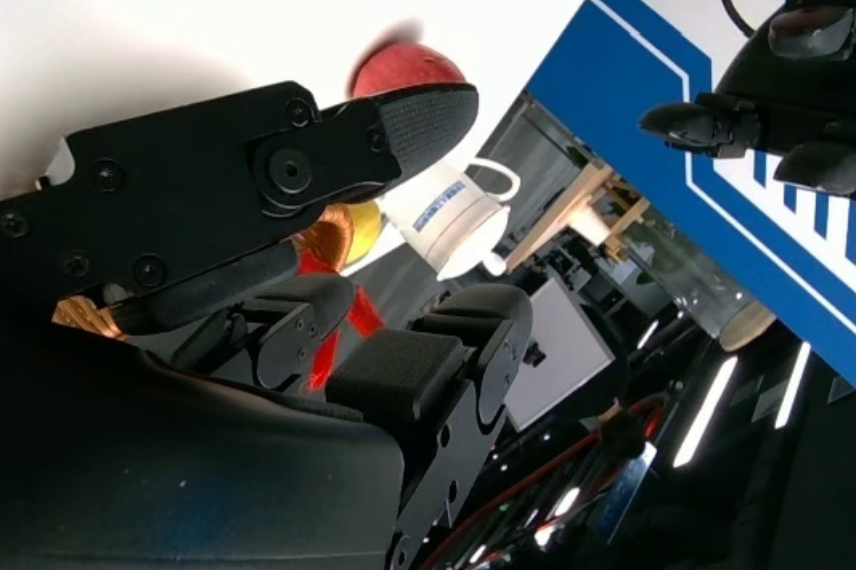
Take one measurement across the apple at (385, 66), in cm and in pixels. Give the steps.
Real span ~ 6.5 cm
Edge pixels: (351, 72), (448, 58)
Span in pixels = sqrt((448 - 351)**2 + (72 - 58)**2) = 98 px
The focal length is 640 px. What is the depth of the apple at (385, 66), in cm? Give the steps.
Distance = focal length * real span / span in pixels = 640 * 6.5 / 98 = 42.4 cm
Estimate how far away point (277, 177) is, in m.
0.081
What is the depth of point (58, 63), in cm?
22.8
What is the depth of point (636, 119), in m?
1.192
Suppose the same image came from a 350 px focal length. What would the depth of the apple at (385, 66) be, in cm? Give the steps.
Distance = focal length * real span / span in pixels = 350 * 6.5 / 98 = 23.2 cm
